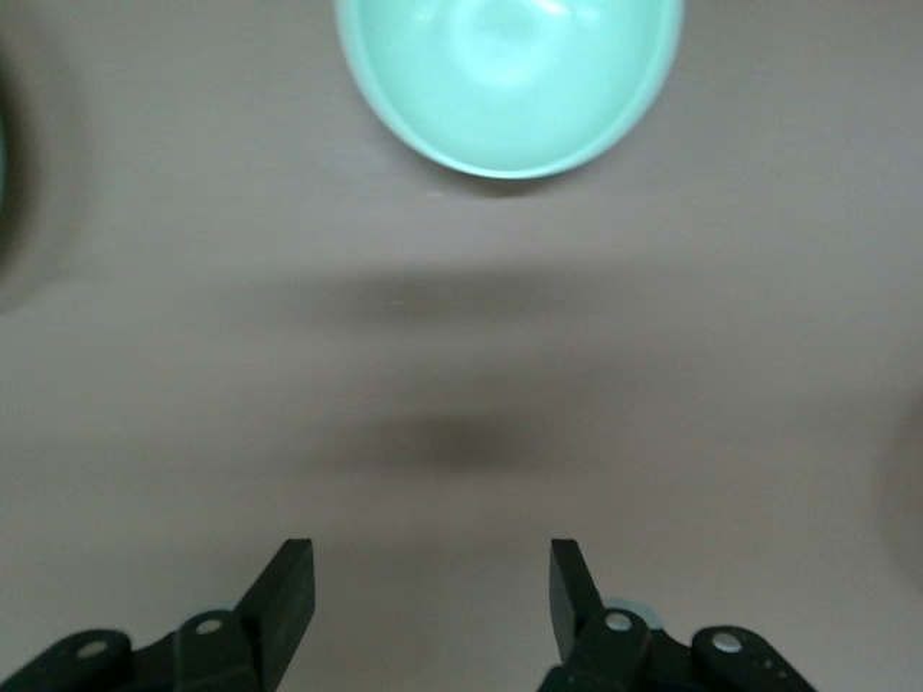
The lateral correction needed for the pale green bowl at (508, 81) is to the right.
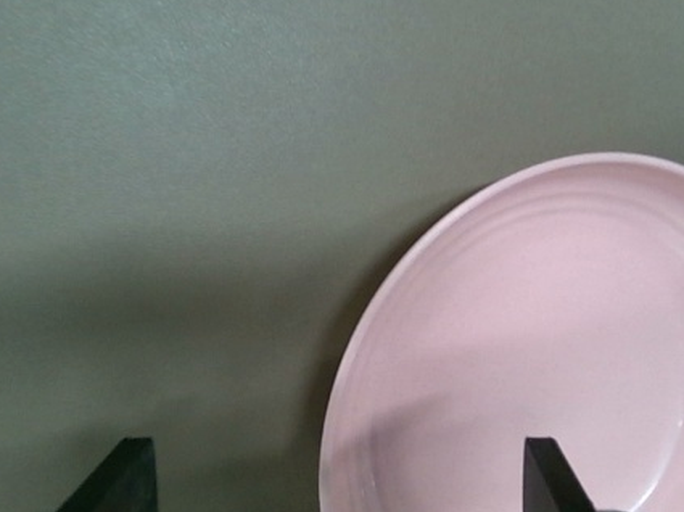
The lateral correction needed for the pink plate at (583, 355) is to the right.
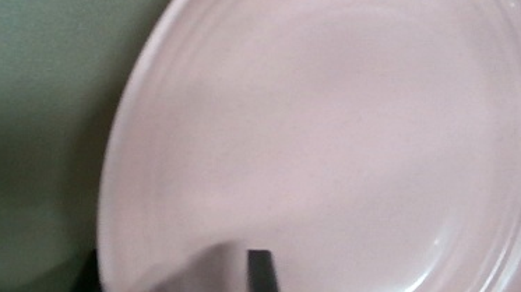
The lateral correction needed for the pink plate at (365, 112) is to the right.
